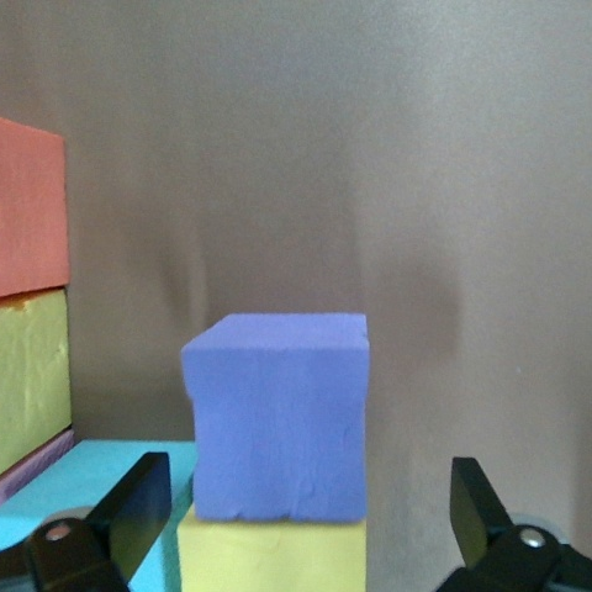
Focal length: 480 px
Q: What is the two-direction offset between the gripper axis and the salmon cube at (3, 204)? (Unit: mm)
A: 107 mm left, then 95 mm up
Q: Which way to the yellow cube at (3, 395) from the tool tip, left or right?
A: Left
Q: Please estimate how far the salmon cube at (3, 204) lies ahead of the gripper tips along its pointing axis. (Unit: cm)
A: 0.7 cm
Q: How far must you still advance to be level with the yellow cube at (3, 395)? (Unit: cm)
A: 0.7 cm
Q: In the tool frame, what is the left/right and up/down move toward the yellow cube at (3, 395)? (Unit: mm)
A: 110 mm left, then 28 mm up
